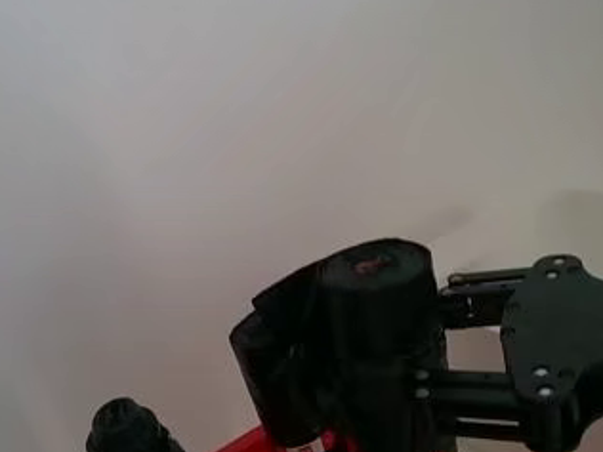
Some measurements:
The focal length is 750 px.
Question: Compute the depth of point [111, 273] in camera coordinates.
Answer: 50.9 centimeters

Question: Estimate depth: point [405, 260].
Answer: 29.3 centimeters

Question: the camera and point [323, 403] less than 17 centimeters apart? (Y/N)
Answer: N

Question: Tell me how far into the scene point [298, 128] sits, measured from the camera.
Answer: 57.2 centimeters

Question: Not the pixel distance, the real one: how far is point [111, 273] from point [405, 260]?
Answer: 27.6 centimeters

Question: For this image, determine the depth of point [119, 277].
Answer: 51.2 centimeters

